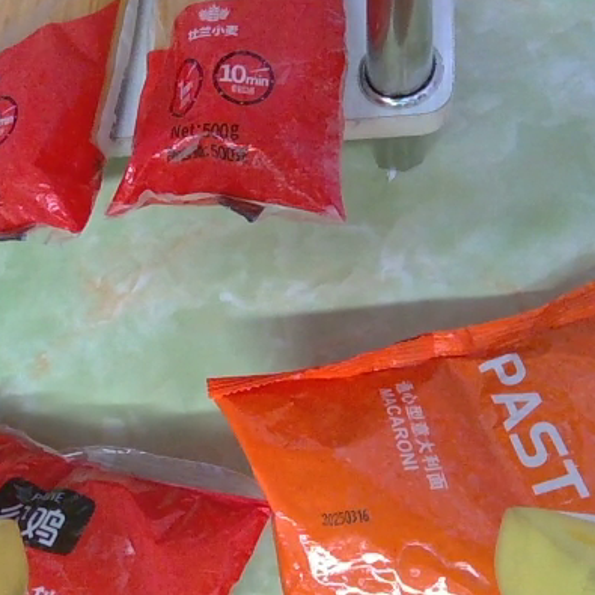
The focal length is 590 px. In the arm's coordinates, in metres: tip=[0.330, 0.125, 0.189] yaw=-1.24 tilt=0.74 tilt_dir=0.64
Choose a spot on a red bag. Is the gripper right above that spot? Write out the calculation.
Red bag: pixel (136, 559)
Where the gripper would land: (349, 502)
Offset right in the picture ≈ -0.083 m
Offset up in the picture ≈ -0.020 m
Picture right, in the arm's axes = (cos(yaw), sin(yaw)) = (cos(-1.24), sin(-1.24)) = (0.325, -0.946)
Picture up, in the arm's axes = (-sin(yaw), cos(yaw)) = (0.946, 0.325)
Move = offset right * picture right + offset up * picture up = -0.083 * (0.325, -0.946) + (-0.020) * (0.946, 0.325) = (-0.046, 0.072) m
Target = tip + move = (0.330, 0.125) + (-0.046, 0.072) = (0.284, 0.197) m
Length of the move = sqrt((-0.046)^2 + 0.072^2) = 0.085 m
Lined up (within 0.02 m)? 0.085 >= 0.02, so no
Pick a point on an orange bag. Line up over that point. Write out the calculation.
Orange bag: pixel (393, 454)
Where the gripper would land: (349, 502)
Offset right in the picture ≈ 0.015 m
Offset up in the picture ≈ 0.016 m
Picture right, in the arm's axes = (cos(yaw), sin(yaw)) = (cos(-1.24), sin(-1.24)) = (0.325, -0.946)
Picture up, in the arm's axes = (-sin(yaw), cos(yaw)) = (0.946, 0.325)
Move = offset right * picture right + offset up * picture up = 0.015 * (0.325, -0.946) + 0.016 * (0.946, 0.325) = (0.020, -0.009) m
Target = tip + move = (0.330, 0.125) + (0.020, -0.009) = (0.350, 0.116) m
Length of the move = sqrt(0.020^2 + (-0.009)^2) = 0.022 m
Lined up already (within 0.02 m)? 0.022 >= 0.02, so no
